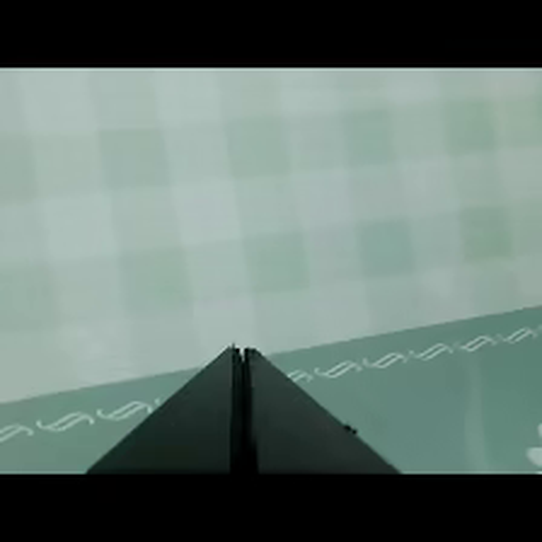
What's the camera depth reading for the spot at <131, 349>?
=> The depth is 35.1 centimetres.
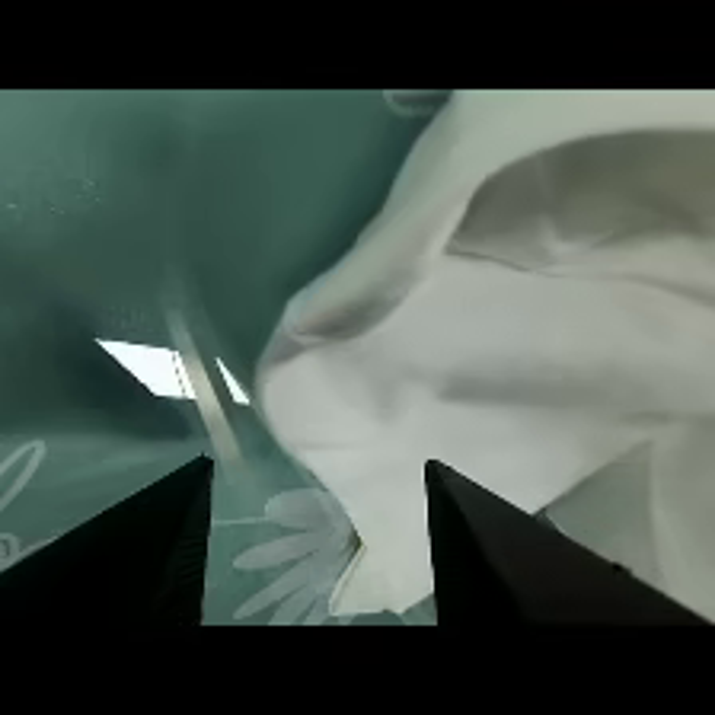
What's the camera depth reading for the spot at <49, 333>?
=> The depth is 14.5 centimetres.
